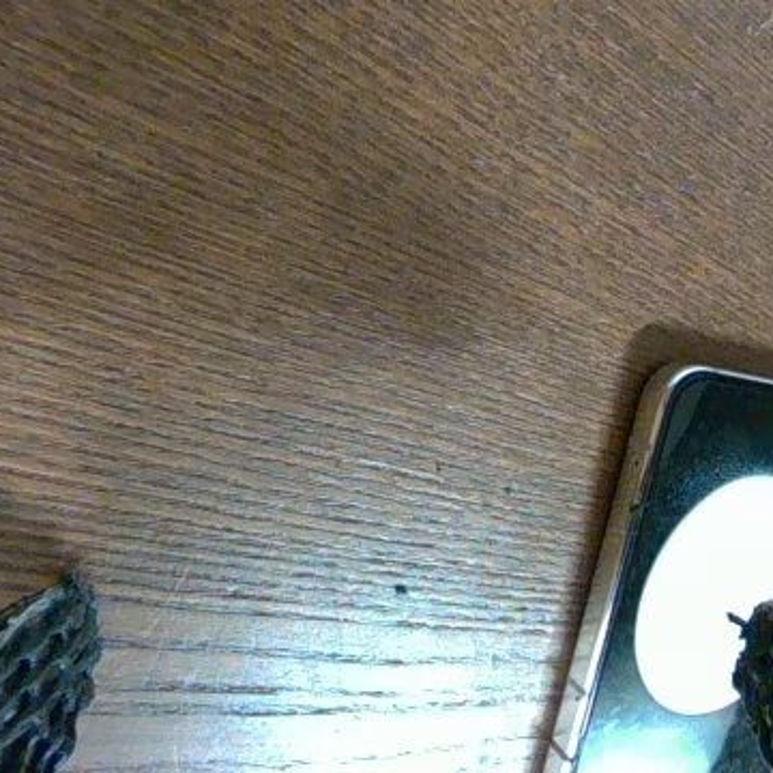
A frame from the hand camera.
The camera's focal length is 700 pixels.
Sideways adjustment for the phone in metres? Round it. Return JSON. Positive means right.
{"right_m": 0.07}
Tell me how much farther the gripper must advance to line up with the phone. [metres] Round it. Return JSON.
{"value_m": 0.06}
